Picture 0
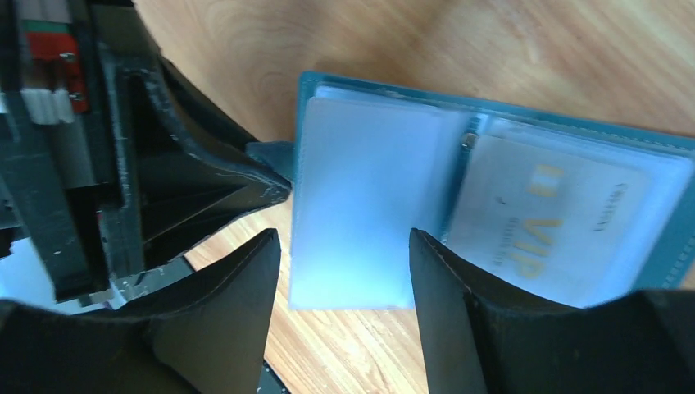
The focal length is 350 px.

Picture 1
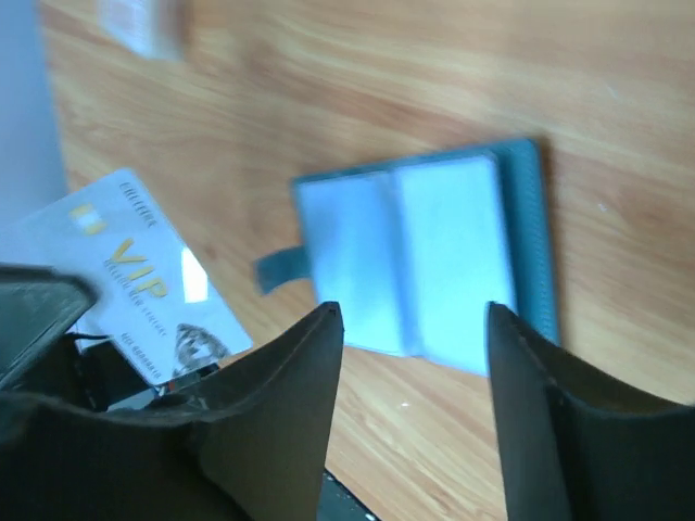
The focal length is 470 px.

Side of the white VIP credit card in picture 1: left.
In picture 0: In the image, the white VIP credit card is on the right.
